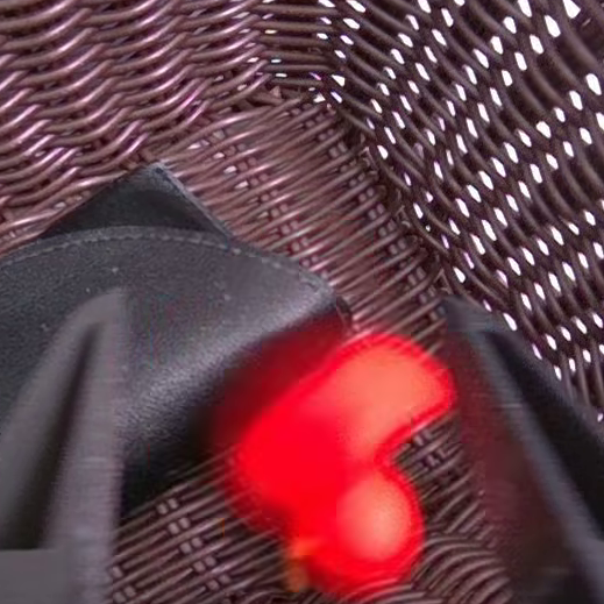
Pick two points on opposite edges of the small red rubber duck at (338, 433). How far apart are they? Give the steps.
Physical size ≈ 5.9 cm
Edges: (306, 582), (360, 334)
Apparent size = sqrt((360 - 306)^2 + (582 - 334)^2) = 254 px
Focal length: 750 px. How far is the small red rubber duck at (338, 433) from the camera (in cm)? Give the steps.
Distance from the camera = focal length * physical size / apparent size = 750 * 5.9 / 254 = 17.4 cm
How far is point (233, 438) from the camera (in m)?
0.175
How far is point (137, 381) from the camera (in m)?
0.157
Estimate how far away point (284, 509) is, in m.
0.170
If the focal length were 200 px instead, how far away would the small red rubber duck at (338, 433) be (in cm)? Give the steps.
Distance from the camera = focal length * physical size / apparent size = 200 * 5.9 / 254 = 4.6 cm
